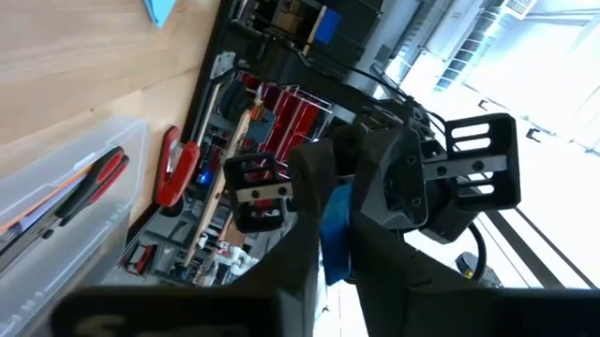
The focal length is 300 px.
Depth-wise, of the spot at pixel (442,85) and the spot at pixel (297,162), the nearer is the spot at pixel (297,162).
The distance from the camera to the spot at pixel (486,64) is 3.52 m.
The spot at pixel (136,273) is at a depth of 3.33 m.
